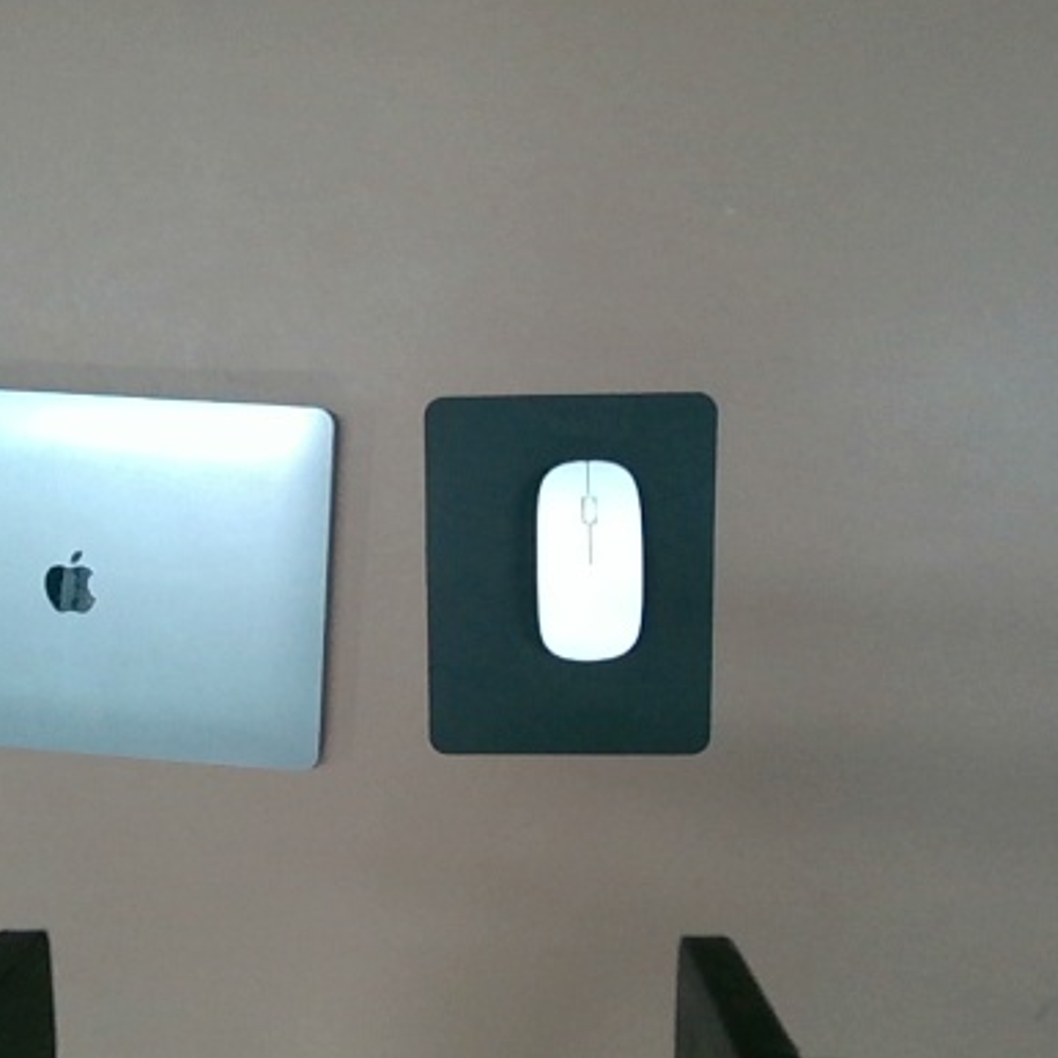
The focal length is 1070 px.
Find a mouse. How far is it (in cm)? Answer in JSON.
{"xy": [590, 497], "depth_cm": 57.9}
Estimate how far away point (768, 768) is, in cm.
62.4
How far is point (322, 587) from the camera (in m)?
0.613
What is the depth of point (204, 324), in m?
0.606
